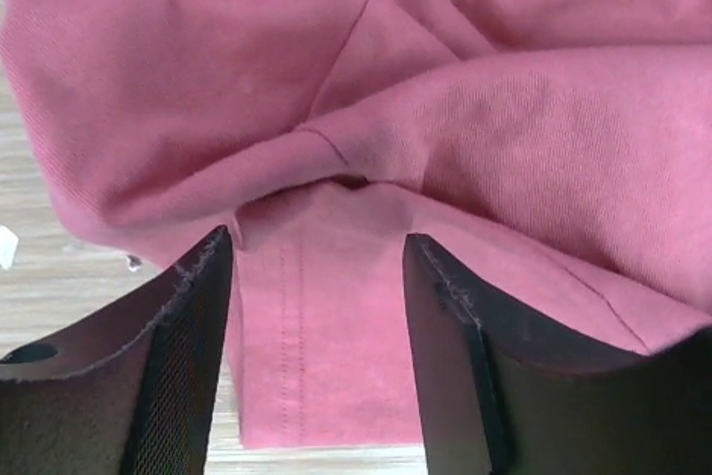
To set a cup down as far from the cloth located at [513, 34] as possible, which side of the image should it go on, left or right?
(a) right (b) left
Answer: b
With the gripper at the image centre, which of its sides is more likely to bump the cloth located at [513, 34], left or right?
(a) right (b) left
Answer: a
